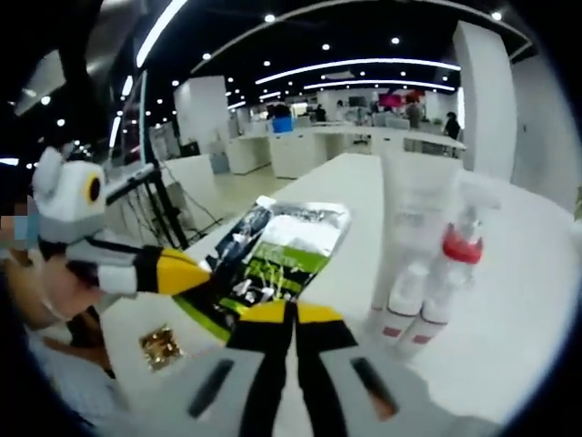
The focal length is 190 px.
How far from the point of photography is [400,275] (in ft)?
0.384

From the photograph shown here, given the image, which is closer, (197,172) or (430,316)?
(430,316)

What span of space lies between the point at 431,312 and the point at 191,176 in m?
2.062

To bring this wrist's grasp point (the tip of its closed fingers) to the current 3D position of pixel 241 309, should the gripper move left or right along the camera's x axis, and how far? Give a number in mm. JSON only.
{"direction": "left", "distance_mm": 52}

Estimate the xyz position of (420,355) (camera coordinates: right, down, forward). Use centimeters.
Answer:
(14.2, 15.3, 13.3)

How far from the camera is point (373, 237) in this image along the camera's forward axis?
1.095ft

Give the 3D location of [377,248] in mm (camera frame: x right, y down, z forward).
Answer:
(149, 53, 306)

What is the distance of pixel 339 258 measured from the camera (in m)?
0.302

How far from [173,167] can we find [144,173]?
5.108 feet

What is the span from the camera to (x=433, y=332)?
0.102m

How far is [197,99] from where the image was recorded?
3.208 metres

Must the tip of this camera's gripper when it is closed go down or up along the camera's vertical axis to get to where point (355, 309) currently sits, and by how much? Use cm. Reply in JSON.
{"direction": "down", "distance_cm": 6.1}

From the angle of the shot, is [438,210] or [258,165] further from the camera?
[258,165]

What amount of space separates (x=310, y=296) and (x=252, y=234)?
127 millimetres

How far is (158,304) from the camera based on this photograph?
0.776ft

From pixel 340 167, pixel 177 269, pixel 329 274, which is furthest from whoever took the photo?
pixel 340 167

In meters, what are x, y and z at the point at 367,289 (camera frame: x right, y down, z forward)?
(0.105, 0.099, 0.237)

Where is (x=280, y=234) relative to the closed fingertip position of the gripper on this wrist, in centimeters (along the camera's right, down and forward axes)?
(-2.2, -4.0, 4.5)

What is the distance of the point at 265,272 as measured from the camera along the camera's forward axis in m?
0.154

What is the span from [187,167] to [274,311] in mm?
2001

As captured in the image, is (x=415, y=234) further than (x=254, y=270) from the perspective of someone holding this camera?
No

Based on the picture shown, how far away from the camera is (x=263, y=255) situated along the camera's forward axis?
0.539 ft

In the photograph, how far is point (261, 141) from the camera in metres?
3.532

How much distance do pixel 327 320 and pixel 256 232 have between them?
115 millimetres

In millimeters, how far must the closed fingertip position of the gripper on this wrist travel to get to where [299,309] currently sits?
27

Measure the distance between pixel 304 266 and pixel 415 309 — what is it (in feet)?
0.314

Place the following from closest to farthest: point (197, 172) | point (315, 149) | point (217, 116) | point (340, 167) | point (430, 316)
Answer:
1. point (430, 316)
2. point (340, 167)
3. point (197, 172)
4. point (315, 149)
5. point (217, 116)
